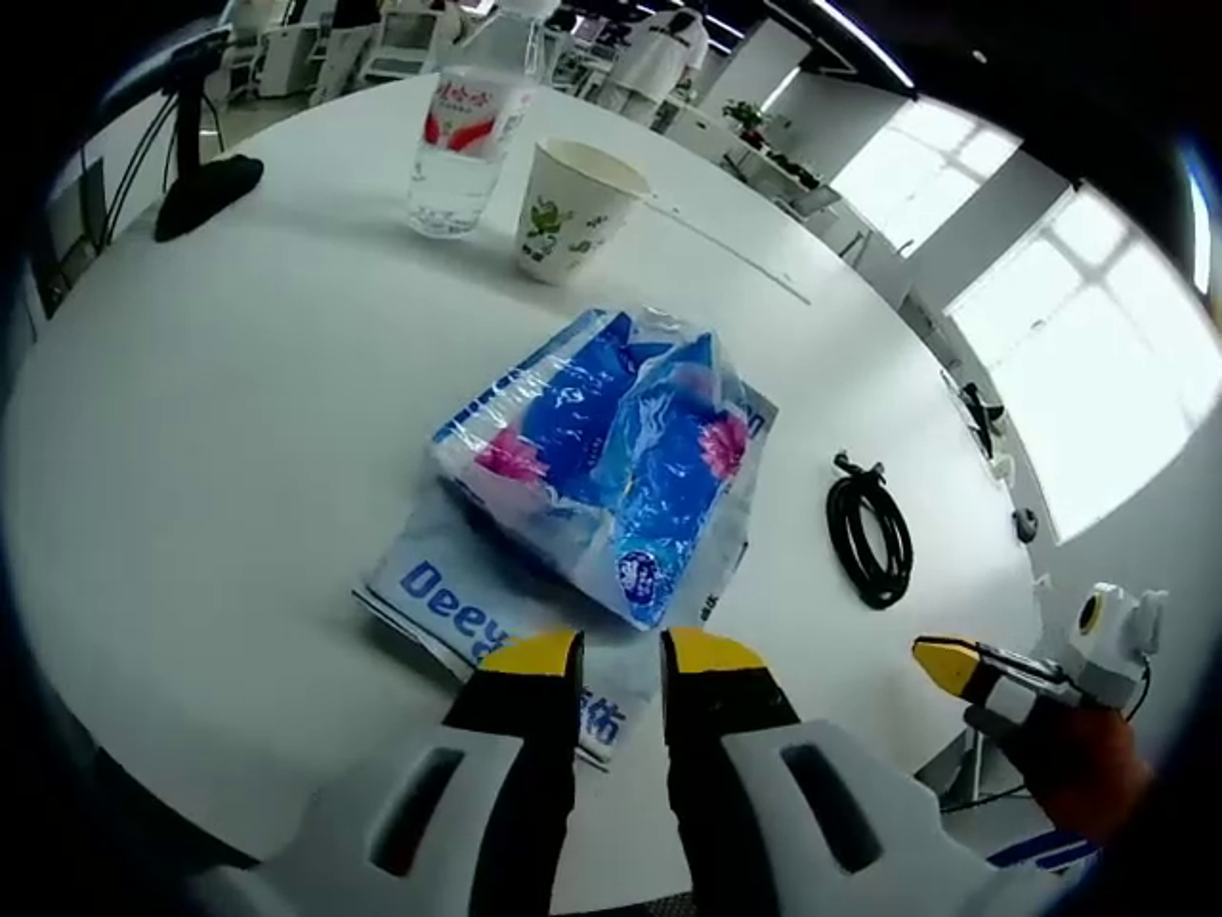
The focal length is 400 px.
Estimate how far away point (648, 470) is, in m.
0.179
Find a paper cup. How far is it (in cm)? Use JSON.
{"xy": [583, 191], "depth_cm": 18.1}
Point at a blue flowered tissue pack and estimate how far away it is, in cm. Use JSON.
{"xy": [608, 449], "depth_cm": 13.9}
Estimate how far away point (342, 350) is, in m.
0.149
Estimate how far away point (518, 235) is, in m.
0.219
